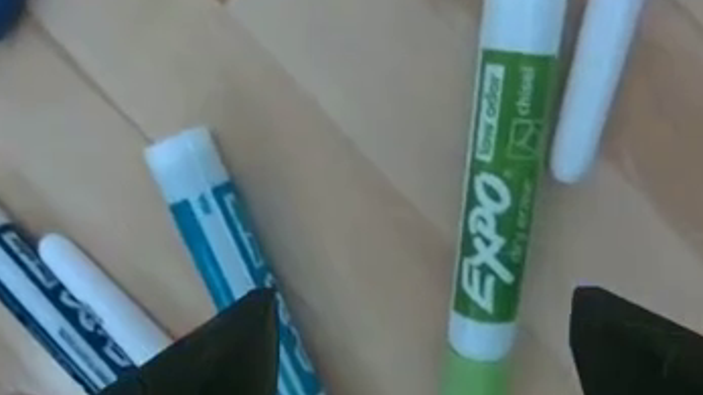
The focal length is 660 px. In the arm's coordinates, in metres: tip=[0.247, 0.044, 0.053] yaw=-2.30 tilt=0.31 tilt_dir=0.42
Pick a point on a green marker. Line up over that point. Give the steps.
Green marker: at (493, 233)
Spot straight below the gripper: (466, 229)
Gap right in the image ≈ 0.006 m
Gap up in the image ≈ 0.000 m
Image right, in the arm's axes = (cos(yaw), sin(yaw)) = (cos(-2.30), sin(-2.30)) = (-0.666, -0.746)
Image up, in the arm's axes = (-sin(yaw), cos(yaw)) = (0.746, -0.666)
Move = gap right × image right + gap up × image up = 0.006 × (-0.666, -0.746) + 0.000 × (0.746, -0.666) = (-0.004, -0.004) m
New position = tip + move = (0.247, 0.044) + (-0.004, -0.004) = (0.243, 0.040) m
Distance to move = √((-0.004)² + (-0.004)²) = 0.006 m
Lined up to begin with (within 0.02 m)? 0.006 < 0.02, so yes
